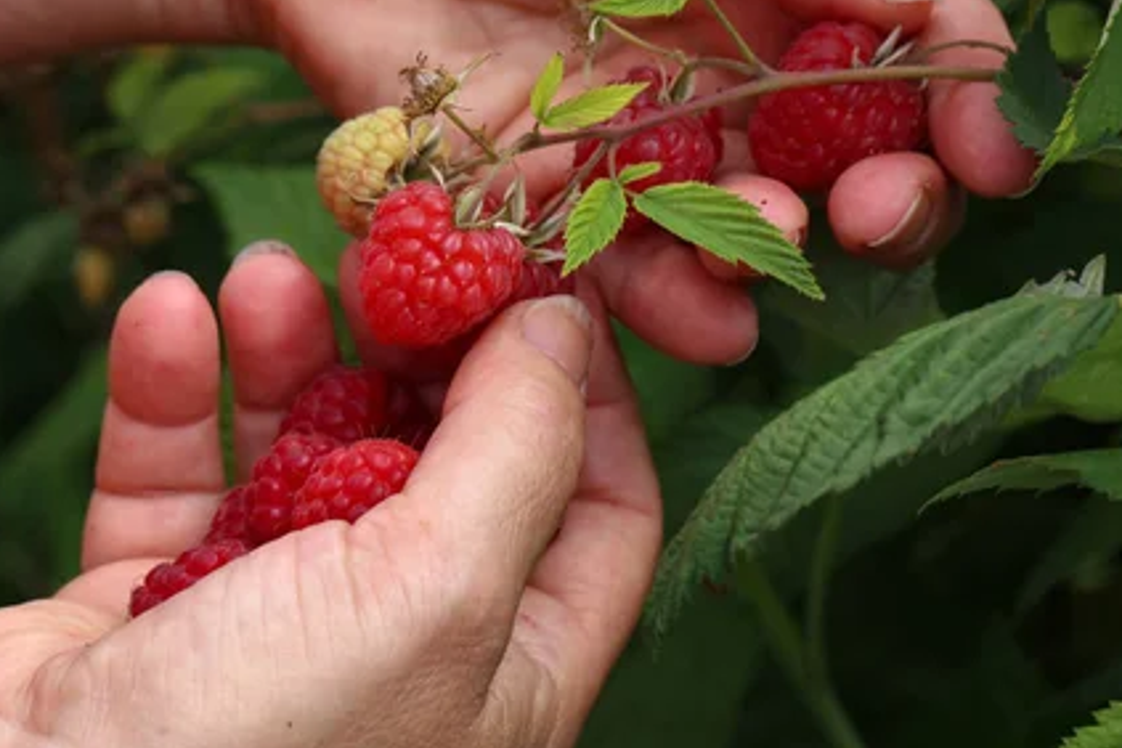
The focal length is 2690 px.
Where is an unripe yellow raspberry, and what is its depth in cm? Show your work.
Position in the image: (362, 165)
Opposite edges: (338, 221), (385, 110)
Size in pixels = sqrt((385 - 338)^2 + (221 - 110)^2) = 121 px
Actual size: about 1.5 cm
Distance from the camera = focal length * actual size / size in pixels = 2690 * 1.5 / 121 = 33.3 cm
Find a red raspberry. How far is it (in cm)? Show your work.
Position in the image: (834, 112)
Opposite edges: (757, 165), (913, 83)
Size in pixels = sqrt((913 - 757)^2 + (165 - 83)^2) = 176 px
Actual size: about 2.2 cm
Distance from the camera = focal length * actual size / size in pixels = 2690 * 2.2 / 176 = 33.6 cm
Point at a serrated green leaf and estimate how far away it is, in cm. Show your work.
Position in the image: (879, 425)
Opposite edges: (651, 600), (1102, 298)
Size in pixels = sqrt((1102 - 651)^2 + (600 - 298)^2) = 543 px
Actual size: about 5.8 cm
Distance from the camera = focal length * actual size / size in pixels = 2690 * 5.8 / 543 = 28.7 cm
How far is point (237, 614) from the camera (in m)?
0.30
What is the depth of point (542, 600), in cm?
34.0
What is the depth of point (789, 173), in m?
0.35
